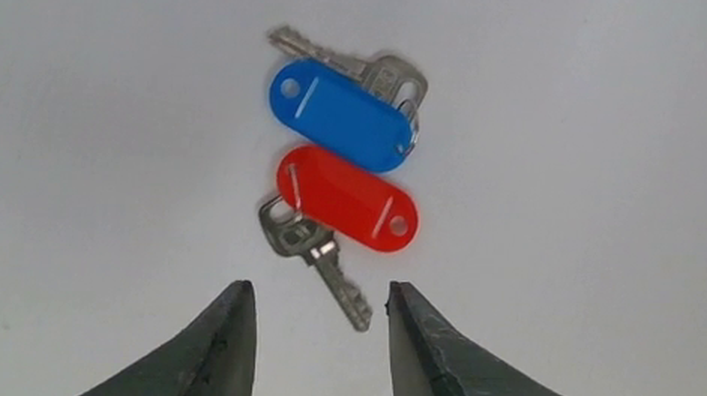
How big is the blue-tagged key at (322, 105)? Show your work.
Real span ≈ 4.8 cm
Edge pixels: (276, 77), (404, 155)
Apparent span = √((404 − 276)² + (155 − 77)²) = 150 px
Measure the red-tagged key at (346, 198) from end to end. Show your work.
Real span ≈ 4.9 cm
Edge pixels: (279, 164), (414, 233)
Apparent span = √((414 − 279)² + (233 − 164)²) = 152 px
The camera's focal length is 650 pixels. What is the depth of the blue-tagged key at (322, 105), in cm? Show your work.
Distance from the camera = focal length × real span ÷ apparent span = 650 × 4.8 ÷ 150 = 20.8 cm
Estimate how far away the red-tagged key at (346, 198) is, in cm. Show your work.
Distance from the camera = focal length × real span ÷ apparent span = 650 × 4.9 ÷ 152 = 21.0 cm
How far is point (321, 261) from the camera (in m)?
0.209
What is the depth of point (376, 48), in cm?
20.9
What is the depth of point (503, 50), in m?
0.214
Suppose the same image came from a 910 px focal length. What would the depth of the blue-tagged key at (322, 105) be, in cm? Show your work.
Distance from the camera = focal length × real span ÷ apparent span = 910 × 4.8 ÷ 150 = 29.1 cm
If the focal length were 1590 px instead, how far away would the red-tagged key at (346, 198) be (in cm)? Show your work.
Distance from the camera = focal length × real span ÷ apparent span = 1590 × 4.9 ÷ 152 = 51.3 cm
